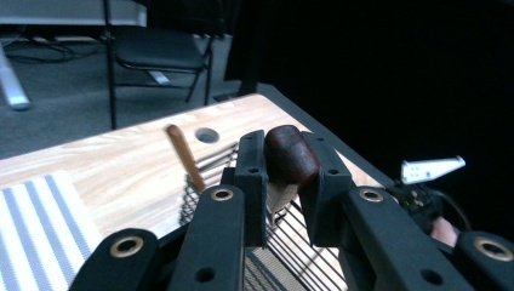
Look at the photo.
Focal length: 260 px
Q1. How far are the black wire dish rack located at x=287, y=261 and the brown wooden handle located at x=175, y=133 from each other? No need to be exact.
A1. 25 centimeters

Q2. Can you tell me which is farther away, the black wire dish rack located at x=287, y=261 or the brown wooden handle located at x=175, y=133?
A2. the black wire dish rack

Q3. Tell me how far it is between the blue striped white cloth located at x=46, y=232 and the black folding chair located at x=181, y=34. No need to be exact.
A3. 122 centimeters

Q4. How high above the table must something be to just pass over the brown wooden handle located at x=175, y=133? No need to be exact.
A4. 20 centimeters

